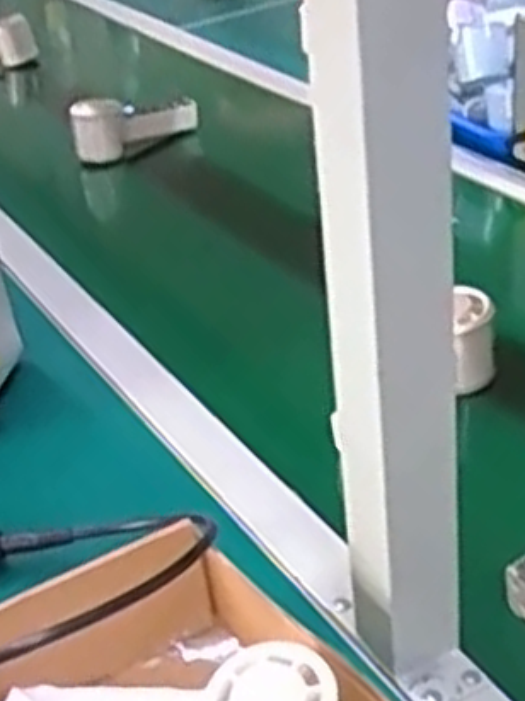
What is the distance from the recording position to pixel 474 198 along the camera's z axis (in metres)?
1.22

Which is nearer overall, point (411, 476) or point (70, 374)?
point (411, 476)

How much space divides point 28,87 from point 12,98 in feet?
0.11

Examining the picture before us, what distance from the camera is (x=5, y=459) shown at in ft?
2.64

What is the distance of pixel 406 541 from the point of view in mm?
545

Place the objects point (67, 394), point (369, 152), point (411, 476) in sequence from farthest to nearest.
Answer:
1. point (67, 394)
2. point (411, 476)
3. point (369, 152)

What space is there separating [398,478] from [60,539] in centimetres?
24.0

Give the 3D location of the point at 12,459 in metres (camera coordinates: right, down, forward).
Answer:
(-0.174, 0.076, 0.804)

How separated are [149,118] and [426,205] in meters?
0.88

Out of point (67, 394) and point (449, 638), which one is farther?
point (67, 394)

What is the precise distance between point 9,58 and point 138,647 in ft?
4.10

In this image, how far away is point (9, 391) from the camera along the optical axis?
865 millimetres

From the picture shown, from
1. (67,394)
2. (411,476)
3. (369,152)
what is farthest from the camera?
(67,394)

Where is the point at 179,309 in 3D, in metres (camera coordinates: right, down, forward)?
(-0.107, -0.051, 1.499)

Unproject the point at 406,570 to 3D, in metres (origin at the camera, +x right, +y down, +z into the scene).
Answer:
(0.069, 0.106, 0.553)

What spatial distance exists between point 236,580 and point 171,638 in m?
0.07

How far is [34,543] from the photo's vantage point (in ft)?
2.22

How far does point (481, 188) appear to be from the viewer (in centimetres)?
121.0

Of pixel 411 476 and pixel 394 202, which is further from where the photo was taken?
pixel 411 476

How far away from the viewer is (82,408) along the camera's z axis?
0.84m

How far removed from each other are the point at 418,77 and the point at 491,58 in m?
0.81

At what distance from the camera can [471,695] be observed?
56.1 cm

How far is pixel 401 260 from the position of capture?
475 millimetres
